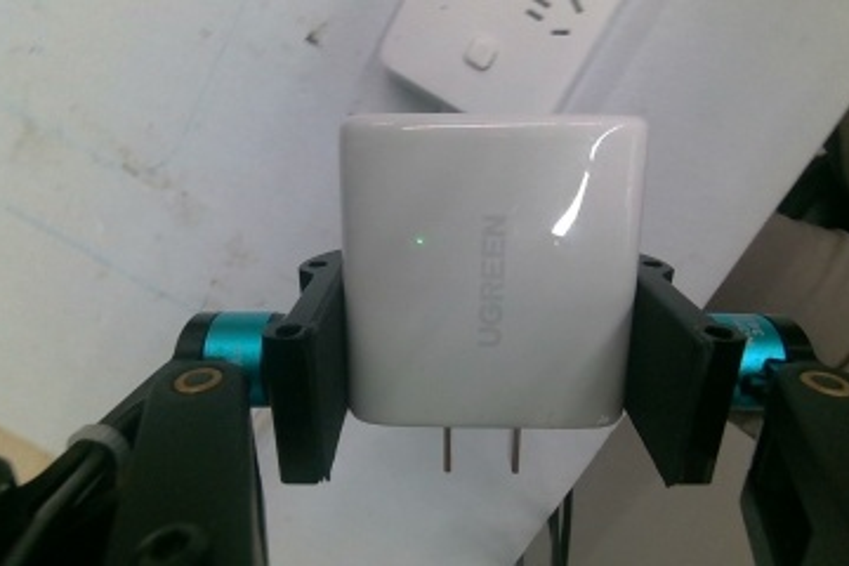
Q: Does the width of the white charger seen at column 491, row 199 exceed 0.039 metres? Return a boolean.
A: True
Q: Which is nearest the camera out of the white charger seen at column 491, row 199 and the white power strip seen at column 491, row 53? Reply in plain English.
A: The white charger seen at column 491, row 199 and the white power strip seen at column 491, row 53 differ in depth, and the closer of them is the white charger.
